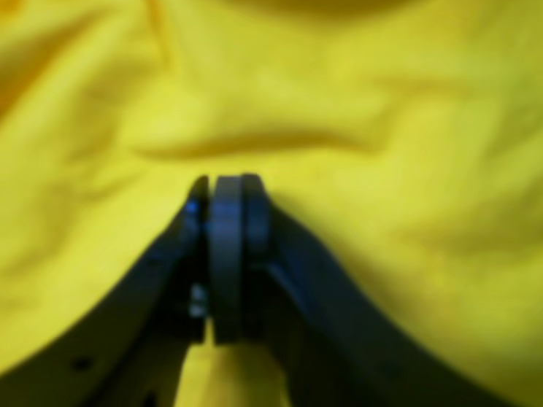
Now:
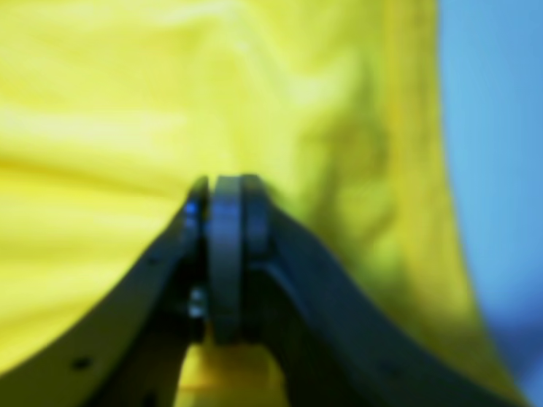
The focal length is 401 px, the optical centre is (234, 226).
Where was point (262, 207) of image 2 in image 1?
on the gripper
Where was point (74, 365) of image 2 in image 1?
on the gripper
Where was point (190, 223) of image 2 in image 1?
on the gripper
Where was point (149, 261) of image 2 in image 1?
on the gripper
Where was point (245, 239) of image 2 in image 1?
on the gripper
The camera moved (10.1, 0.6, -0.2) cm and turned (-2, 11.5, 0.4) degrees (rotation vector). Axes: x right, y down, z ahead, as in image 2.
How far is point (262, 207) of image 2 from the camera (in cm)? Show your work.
Match in image 1: it moves with the camera, so can't triangulate
Depth ~ 9.2 cm
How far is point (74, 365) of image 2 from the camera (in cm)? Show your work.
Match in image 1: it moves with the camera, so can't triangulate
Depth ~ 5.9 cm
